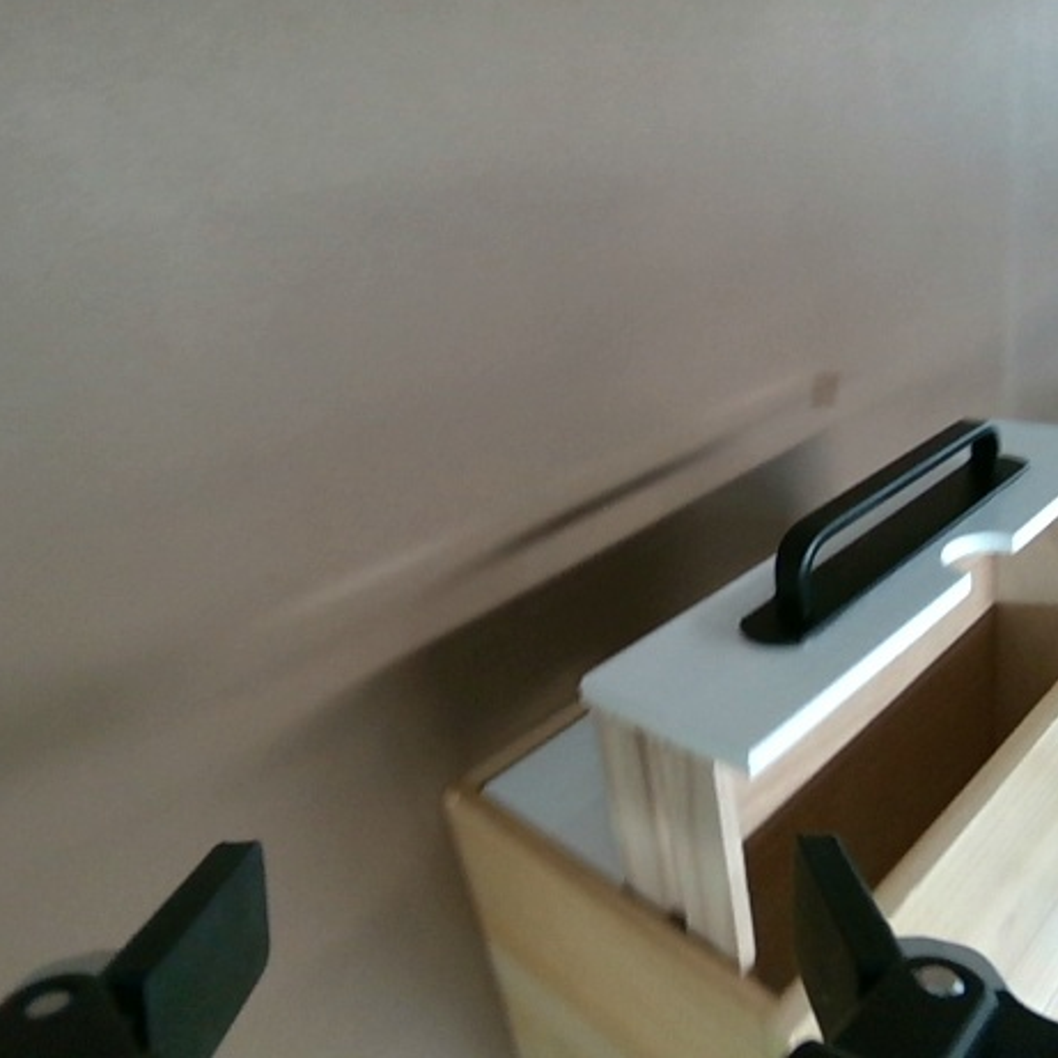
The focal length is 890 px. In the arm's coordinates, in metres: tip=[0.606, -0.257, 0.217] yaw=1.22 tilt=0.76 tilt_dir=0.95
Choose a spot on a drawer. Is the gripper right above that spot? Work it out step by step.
Drawer: at (999, 861)
Spot straight below the gripper: (146, 569)
Offset right in the image: about 0.275 m
Offset up in the image: about -0.155 m
Image right, in the arm's axes = (cos(yaw), sin(yaw)) = (cos(1.22), sin(1.22)) = (0.344, 0.939)
Image up, in the arm's axes = (-sin(yaw), cos(yaw)) = (-0.939, 0.344)
Move = offset right * image right + offset up * image up = 0.275 * (0.344, 0.939) + (-0.155) * (-0.939, 0.344) = (0.240, 0.205) m
Target = tip + move = (0.606, -0.257) + (0.240, 0.205) = (0.846, -0.052) m
Length of the move = sqrt(0.240^2 + 0.205^2) = 0.316 m
Lined up (within 0.02 m)? 0.316 >= 0.02, so no
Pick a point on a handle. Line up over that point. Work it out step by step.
Handle: at (808, 597)
Spot straight below the gripper: (146, 569)
Offset right in the image: about 0.183 m
Offset up in the image: about -0.016 m
Image right, in the arm's axes = (cos(yaw), sin(yaw)) = (cos(1.22), sin(1.22)) = (0.344, 0.939)
Image up, in the arm's axes = (-sin(yaw), cos(yaw)) = (-0.939, 0.344)
Move = offset right * image right + offset up * image up = 0.183 * (0.344, 0.939) + (-0.016) * (-0.939, 0.344) = (0.078, 0.166) m
Target = tip + move = (0.606, -0.257) + (0.078, 0.166) = (0.684, -0.091) m
Length of the move = sqrt(0.078^2 + 0.166^2) = 0.183 m
Lined up before moving (within 0.02 m)? 0.183 >= 0.02, so no
